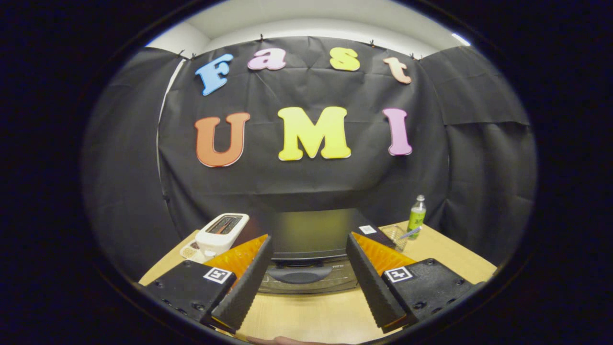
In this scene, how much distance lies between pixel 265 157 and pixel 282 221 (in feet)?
1.33

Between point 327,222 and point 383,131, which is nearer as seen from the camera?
point 327,222

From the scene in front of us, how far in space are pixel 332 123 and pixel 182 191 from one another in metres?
0.88

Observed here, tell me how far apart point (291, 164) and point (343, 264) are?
55.2cm

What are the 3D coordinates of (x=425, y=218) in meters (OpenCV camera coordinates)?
(0.743, 0.294, 0.786)

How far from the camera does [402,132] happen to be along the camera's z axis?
27.94 inches

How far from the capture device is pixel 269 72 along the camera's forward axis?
66.2cm

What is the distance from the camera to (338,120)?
0.72 metres

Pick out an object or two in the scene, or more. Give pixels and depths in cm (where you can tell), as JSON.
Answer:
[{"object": "green-labelled clear bottle", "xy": [417, 216]}, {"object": "black toaster oven", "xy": [309, 249], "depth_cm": 26.2}, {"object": "white slot toaster", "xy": [221, 232], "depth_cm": 36.1}, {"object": "light wooden table", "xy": [311, 311]}]

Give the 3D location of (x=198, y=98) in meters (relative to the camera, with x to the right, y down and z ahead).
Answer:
(-0.647, -0.530, 0.608)

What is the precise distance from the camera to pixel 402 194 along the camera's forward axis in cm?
75.7

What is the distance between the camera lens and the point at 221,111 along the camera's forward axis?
651 mm

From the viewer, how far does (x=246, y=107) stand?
672 millimetres

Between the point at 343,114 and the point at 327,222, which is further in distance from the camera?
the point at 343,114

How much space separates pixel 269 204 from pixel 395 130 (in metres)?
0.77

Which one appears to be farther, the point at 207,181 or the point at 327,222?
the point at 207,181

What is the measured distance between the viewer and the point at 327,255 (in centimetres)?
24.2

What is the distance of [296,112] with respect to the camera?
70.4cm
